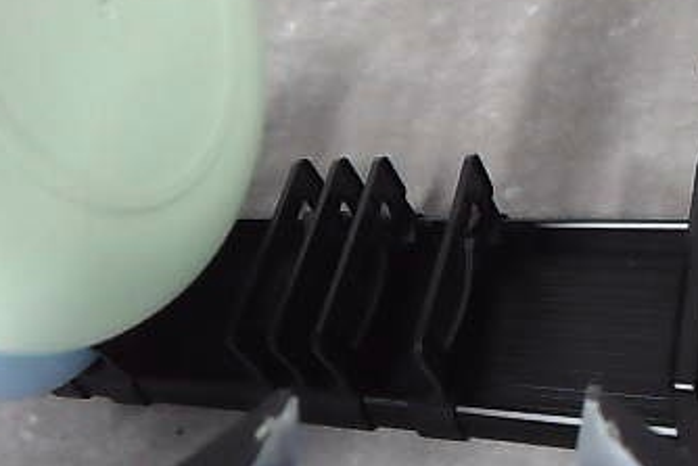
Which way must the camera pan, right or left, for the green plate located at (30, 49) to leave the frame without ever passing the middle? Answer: right
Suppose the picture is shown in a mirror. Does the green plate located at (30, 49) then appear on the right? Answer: yes
